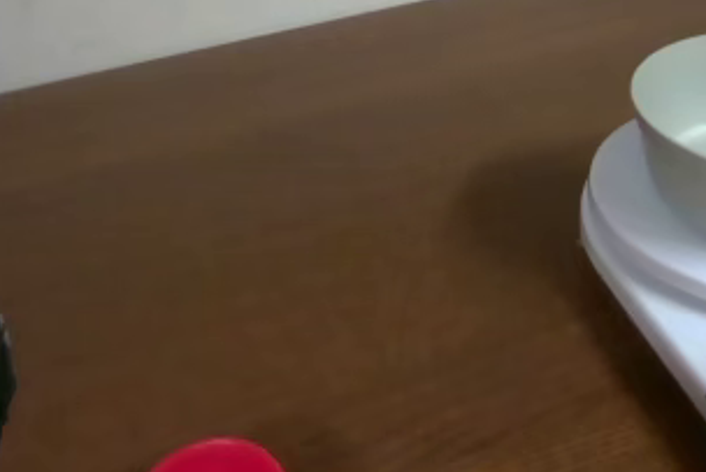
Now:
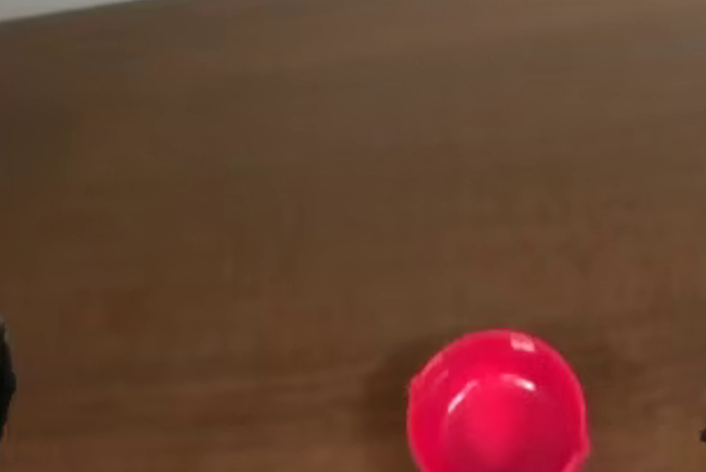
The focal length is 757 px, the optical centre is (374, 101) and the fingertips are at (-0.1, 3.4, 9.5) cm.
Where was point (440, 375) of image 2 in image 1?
out of view
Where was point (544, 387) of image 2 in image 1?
out of view
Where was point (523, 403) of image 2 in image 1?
out of view
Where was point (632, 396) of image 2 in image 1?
out of view
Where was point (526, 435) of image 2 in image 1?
out of view
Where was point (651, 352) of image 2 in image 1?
[371, 430]
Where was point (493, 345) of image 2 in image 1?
[206, 457]
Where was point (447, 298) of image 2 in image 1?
[176, 405]
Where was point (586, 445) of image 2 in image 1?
out of view
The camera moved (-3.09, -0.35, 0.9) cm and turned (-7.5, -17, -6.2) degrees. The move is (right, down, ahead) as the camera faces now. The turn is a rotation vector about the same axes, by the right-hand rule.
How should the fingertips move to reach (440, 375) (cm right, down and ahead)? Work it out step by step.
Same point in image 1: out of view, so can't triangulate
Estimated depth ≈ 26.4 cm
Right of the camera = (x - centre x) × depth / focal length = (440 - 374) × 26.4 / 757 = 2.3 cm
Down from the camera = (y - centre y) × depth / focal length = (375 - 101) × 26.4 / 757 = 9.6 cm
Offset = (right, down, depth) - fingertips = (2.3, 9.6, 26.4) - (-0.1, 3.4, 9.5) = (2.4, 6.2, 16.9) cm
Between the fingers? no
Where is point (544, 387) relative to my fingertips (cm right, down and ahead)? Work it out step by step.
Same point in image 1: out of view, so can't triangulate
Estimated depth ≈ 26.2 cm
Right of the camera = (x - centre x) × depth / focal length = (544 - 374) × 26.2 / 757 = 5.9 cm
Down from the camera = (y - centre y) × depth / focal length = (387 - 101) × 26.2 / 757 = 9.9 cm
Offset = (right, down, depth) - fingertips = (5.9, 9.9, 26.2) - (-0.1, 3.4, 9.5) = (6.0, 6.5, 16.7) cm
Between the fingers? no
